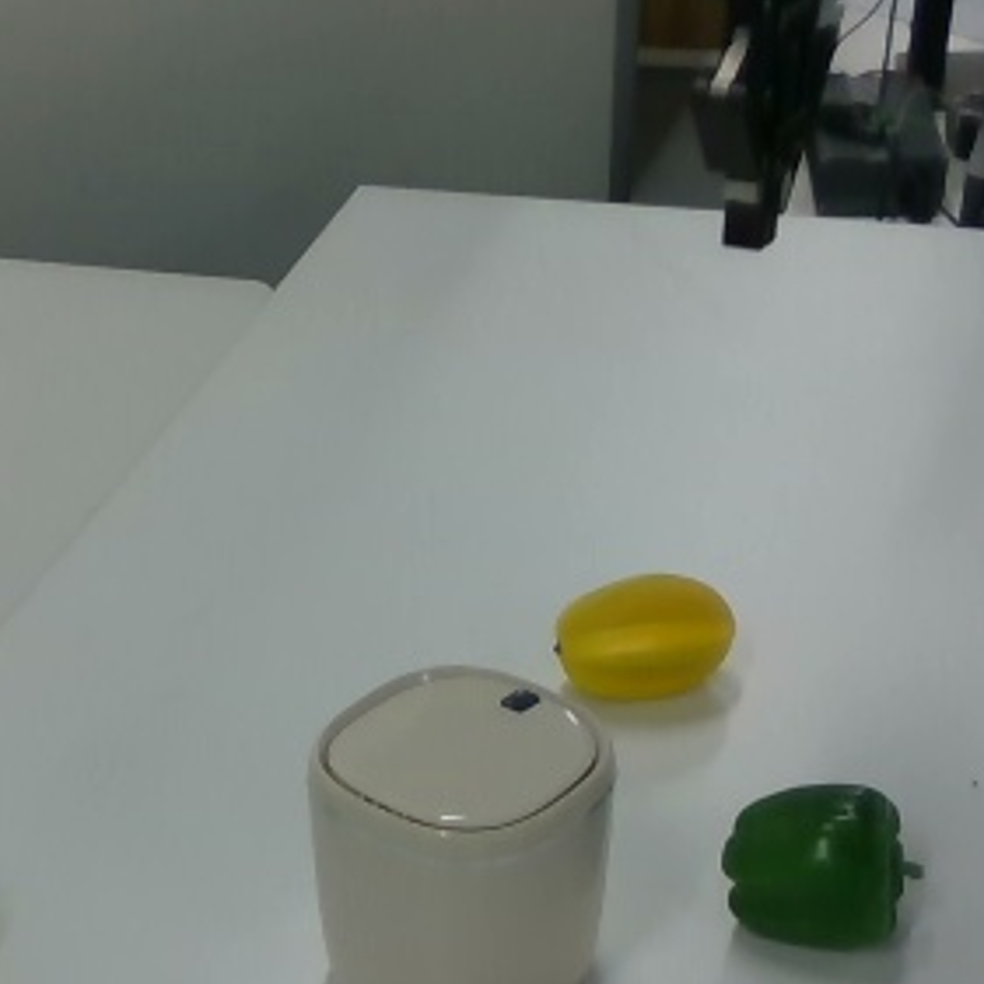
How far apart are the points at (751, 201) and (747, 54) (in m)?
0.08
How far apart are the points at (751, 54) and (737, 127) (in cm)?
3.2
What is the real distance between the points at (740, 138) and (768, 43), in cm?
4.3
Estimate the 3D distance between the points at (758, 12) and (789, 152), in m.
0.09
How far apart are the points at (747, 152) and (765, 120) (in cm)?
2.7
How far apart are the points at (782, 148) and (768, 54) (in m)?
0.07
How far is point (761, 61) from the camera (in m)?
0.98
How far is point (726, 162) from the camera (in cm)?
101.1
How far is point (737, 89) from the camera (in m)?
0.96
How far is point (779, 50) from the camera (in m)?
0.99
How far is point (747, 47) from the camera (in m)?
0.97
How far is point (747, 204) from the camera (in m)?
1.03
